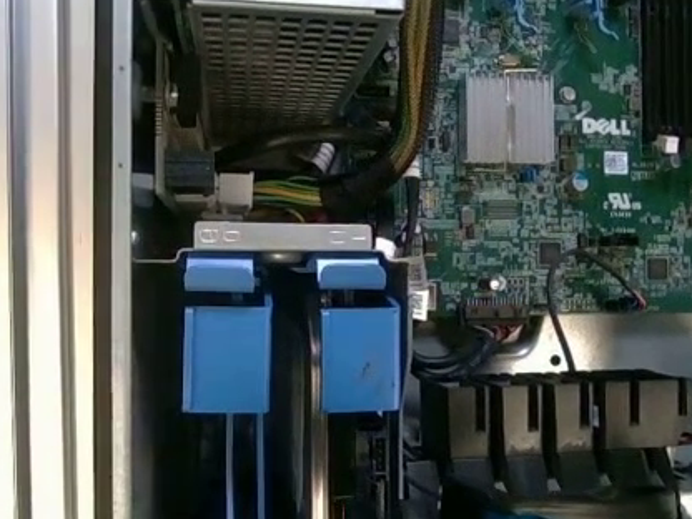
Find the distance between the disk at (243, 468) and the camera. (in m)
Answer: ~0.192 m
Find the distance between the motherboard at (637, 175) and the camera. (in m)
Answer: ~0.326 m
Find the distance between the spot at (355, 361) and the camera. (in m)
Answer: ~0.163 m
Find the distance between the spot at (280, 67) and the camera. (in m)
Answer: ~0.200 m
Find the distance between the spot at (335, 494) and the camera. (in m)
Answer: ~0.169 m
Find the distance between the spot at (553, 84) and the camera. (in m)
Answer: ~0.309 m
